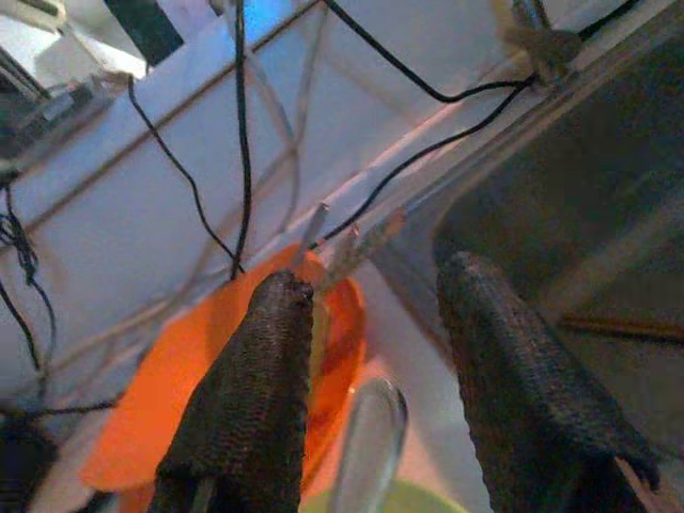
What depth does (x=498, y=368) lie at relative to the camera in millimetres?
69

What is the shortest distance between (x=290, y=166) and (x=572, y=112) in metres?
0.263

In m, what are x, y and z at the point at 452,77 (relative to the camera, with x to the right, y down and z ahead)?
(0.107, -0.179, 0.432)

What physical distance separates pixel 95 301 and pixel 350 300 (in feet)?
0.951

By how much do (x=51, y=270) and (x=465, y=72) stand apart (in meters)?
0.453

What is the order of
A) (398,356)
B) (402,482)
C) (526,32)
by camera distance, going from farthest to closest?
(526,32), (398,356), (402,482)

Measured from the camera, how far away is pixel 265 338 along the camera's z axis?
2.87 inches

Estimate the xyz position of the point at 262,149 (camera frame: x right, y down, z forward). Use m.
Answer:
(-0.079, -0.101, 0.411)

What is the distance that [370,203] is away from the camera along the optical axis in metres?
0.452

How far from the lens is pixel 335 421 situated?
0.766ft

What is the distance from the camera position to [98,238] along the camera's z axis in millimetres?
417

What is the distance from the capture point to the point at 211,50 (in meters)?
0.374

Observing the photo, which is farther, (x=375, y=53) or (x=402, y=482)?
(x=375, y=53)

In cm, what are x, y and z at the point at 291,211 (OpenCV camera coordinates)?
(-5.6, -4.6, 44.7)

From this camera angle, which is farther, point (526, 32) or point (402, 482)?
point (526, 32)

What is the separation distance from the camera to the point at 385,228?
0.213 meters

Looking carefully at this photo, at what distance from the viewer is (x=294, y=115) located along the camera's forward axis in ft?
1.341

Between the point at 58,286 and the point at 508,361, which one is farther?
the point at 58,286

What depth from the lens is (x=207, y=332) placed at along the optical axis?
355mm

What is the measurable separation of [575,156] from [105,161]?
1.404 feet

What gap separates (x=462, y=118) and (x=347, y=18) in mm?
163

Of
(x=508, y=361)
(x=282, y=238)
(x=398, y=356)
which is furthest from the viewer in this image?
(x=282, y=238)

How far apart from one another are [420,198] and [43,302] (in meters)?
0.386
